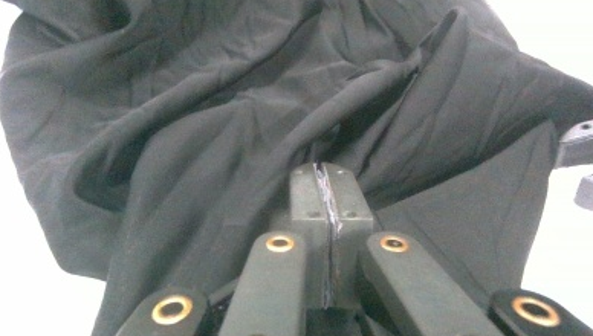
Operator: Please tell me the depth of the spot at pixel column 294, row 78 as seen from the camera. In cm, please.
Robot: 15.4 cm
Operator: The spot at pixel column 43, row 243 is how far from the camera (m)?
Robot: 0.099 m
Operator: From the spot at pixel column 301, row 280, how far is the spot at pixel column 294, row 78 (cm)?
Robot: 11.2 cm
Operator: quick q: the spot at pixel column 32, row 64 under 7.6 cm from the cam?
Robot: no
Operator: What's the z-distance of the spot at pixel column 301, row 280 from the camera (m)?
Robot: 0.061 m
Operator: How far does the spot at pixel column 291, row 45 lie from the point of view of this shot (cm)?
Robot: 15.9 cm
